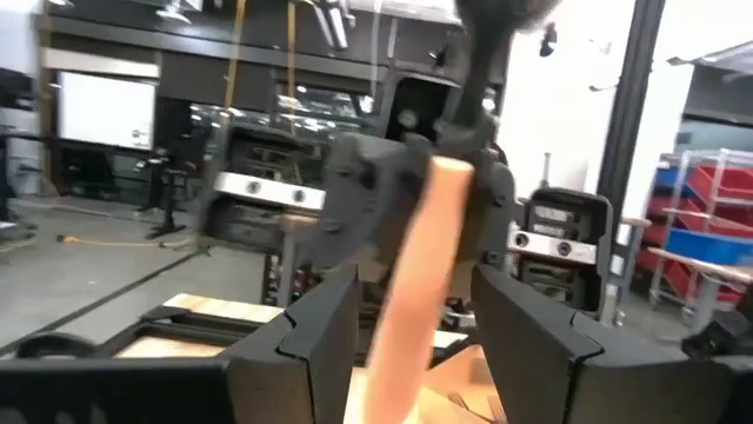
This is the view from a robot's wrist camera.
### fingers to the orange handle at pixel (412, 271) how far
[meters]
It's 0.003 meters.

